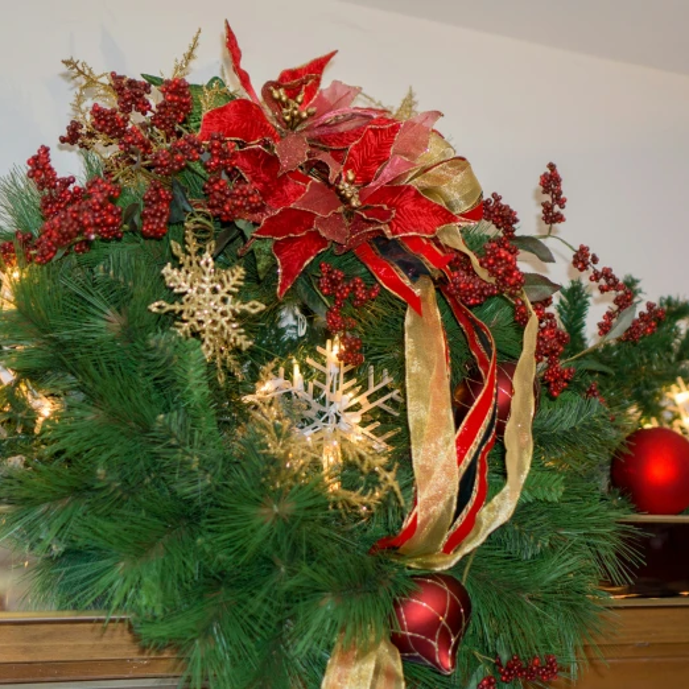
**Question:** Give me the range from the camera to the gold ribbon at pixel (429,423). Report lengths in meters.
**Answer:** 1.312 meters.

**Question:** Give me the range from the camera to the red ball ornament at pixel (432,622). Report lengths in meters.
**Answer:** 1.214 meters.

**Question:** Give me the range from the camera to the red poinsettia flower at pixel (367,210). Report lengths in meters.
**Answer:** 1.358 meters.

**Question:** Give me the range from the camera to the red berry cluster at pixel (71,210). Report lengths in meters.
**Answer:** 1.285 meters.

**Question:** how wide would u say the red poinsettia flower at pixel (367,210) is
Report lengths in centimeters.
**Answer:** 20.8 centimeters.

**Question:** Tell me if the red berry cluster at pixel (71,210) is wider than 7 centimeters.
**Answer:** Yes.

